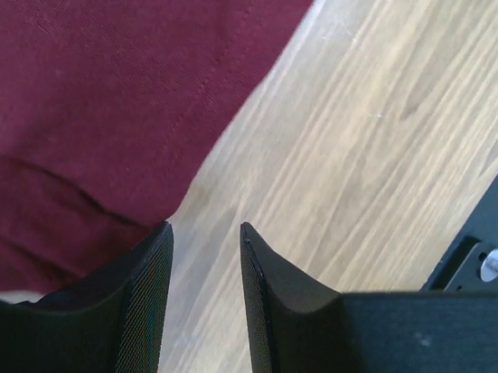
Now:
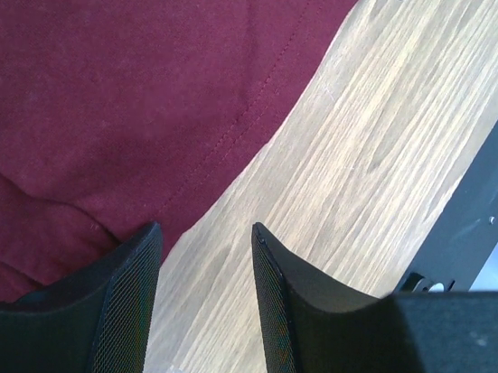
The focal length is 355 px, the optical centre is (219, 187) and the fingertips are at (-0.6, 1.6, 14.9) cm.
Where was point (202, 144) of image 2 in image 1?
[179, 91]
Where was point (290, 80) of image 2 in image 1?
[280, 8]
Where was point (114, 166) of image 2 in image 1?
[83, 123]
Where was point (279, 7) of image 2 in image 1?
out of view
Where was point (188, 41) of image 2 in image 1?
out of view
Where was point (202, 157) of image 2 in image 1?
[182, 108]
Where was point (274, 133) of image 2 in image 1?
[266, 73]
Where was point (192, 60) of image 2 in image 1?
out of view
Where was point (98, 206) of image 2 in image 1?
[77, 172]
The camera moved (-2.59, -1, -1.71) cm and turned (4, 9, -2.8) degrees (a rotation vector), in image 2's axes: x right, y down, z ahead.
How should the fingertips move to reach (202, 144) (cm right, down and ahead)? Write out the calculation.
Match in image 1: (179, 91)
Lens distortion: small
With the camera's turn undone = (179, 91) rotated by (-4, -9, 2.8) degrees = (126, 112)
Shift in x = 126 − 202 = -76 px
Pixels from centre = 126 − 219 = -93 px
Depth = (focal length × move right − pixels from centre × move ahead) / shift = (355 × (-2.59) − (-93) × (-1.71)) / (-76) = (-919.45 − 159.03) / (-76) = -1078.48 / (-76) = 14.2 cm
Right of the camera = (x − centre x) × depth / focal length = (202 − 219) × 14.2 / 355 = -0.7 cm
Down from the camera = (y − centre y) × depth / focal length = (144 − 187) × 14.2 / 355 = -1.7 cm
From the fingertips = (right, down, depth) − fingertips = (-0.7, -1.7, 14.2) − (-0.6, 1.6, 14.9) = (-0.1, -3.3, -0.7) cm
Between the fingers? no
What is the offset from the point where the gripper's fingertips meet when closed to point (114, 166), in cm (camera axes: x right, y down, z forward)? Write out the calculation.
Match in image 1: (83, 123)
Lens distortion: small
With the camera's turn undone = (83, 123) rotated by (-4, -9, 2.8) degrees = (19, 136)
Shift in x = 19 − 114 = -95 px
Pixels from centre = 19 − 219 = -200 px
Depth = (focal length × move right − pixels from centre × move ahead) / shift = (355 × (-2.59) − (-200) × (-1.71)) / (-95) = (-919.45 − 342) / (-95) = -1261.45 / (-95) = 13.3 cm
Right of the camera = (x − centre x) × depth / focal length = (114 − 219) × 13.3 / 355 = -3.9 cm
Down from the camera = (y − centre y) × depth / focal length = (166 − 187) × 13.3 / 355 = -0.8 cm
From the fingertips = (right, down, depth) − fingertips = (-3.9, -0.8, 13.3) − (-0.6, 1.6, 14.9) = (-3.3, -2.4, -1.6) cm
Between the fingers? no
